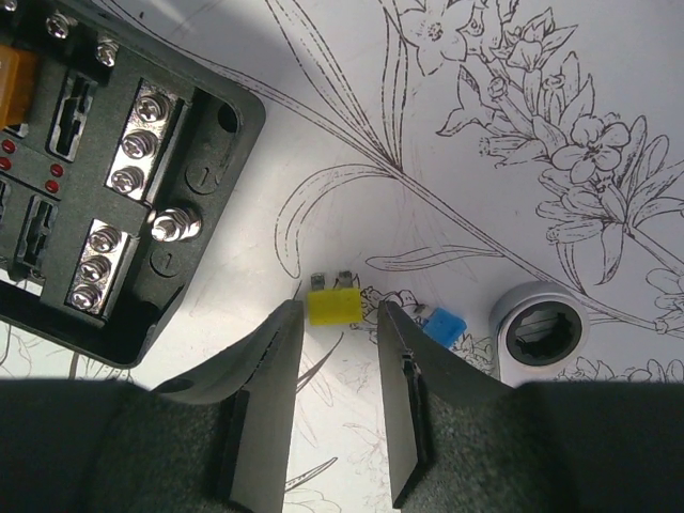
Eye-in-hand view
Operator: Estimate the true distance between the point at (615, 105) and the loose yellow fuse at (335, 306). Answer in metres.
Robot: 0.108 m
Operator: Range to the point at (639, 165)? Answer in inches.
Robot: 5.2 in
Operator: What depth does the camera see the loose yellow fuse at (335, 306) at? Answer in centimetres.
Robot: 14.5 cm
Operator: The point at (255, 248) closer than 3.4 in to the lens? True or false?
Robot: false
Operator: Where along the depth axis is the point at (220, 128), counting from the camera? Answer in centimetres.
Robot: 11.5 cm
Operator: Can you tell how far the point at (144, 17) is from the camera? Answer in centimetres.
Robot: 11.7 cm
